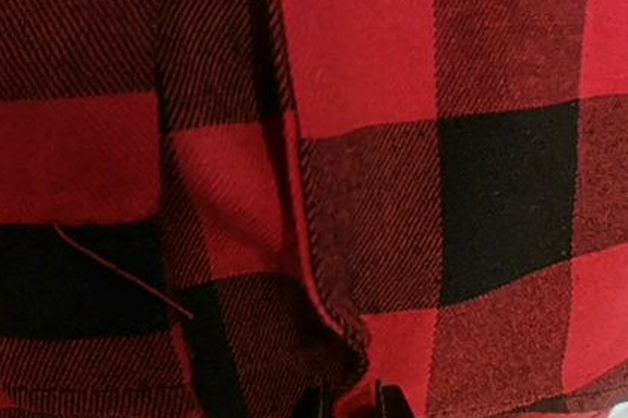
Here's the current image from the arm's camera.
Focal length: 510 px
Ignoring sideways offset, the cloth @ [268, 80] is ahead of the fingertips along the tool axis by 1.6 cm.
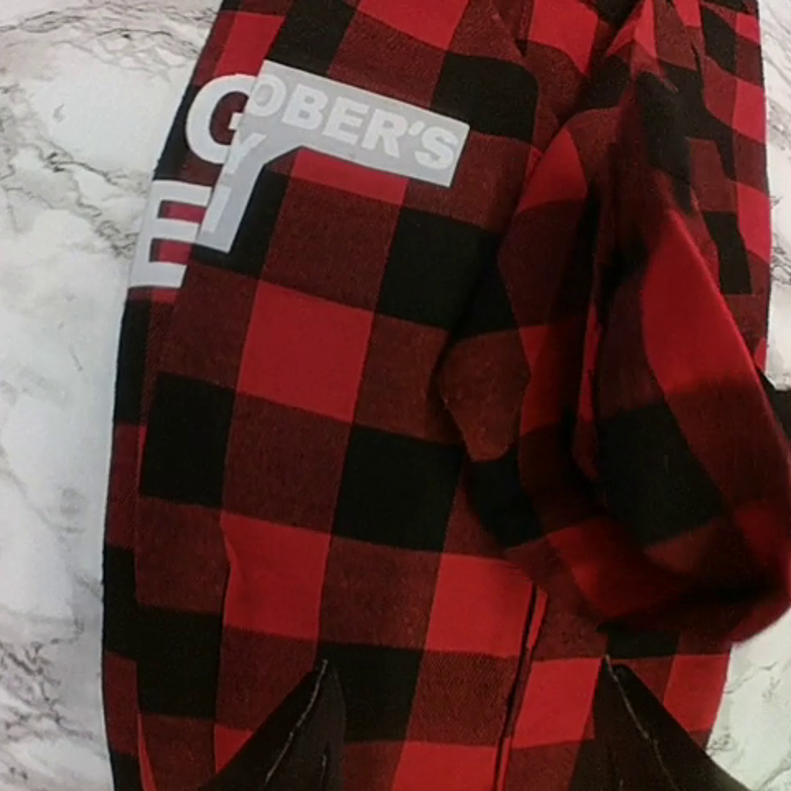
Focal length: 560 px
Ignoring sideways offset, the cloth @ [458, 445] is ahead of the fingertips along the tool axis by 9.8 cm.
